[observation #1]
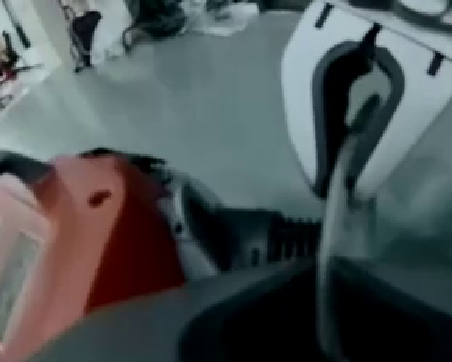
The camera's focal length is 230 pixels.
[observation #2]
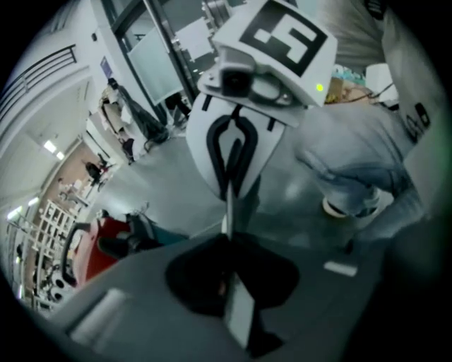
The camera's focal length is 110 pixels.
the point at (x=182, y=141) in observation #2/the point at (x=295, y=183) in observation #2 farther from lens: The point at (x=182, y=141) in observation #2.
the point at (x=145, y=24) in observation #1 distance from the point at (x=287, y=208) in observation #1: 1811 mm.
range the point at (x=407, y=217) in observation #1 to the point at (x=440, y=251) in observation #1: 110 mm.
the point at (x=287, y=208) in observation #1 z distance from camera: 558 mm.
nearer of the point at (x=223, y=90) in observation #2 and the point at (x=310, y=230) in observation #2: The point at (x=223, y=90) in observation #2.
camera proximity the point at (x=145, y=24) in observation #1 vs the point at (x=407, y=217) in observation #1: The point at (x=407, y=217) in observation #1.
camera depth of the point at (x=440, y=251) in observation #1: 363 mm.
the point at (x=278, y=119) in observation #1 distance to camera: 758 mm.
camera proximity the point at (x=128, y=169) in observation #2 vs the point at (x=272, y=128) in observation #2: The point at (x=272, y=128) in observation #2.
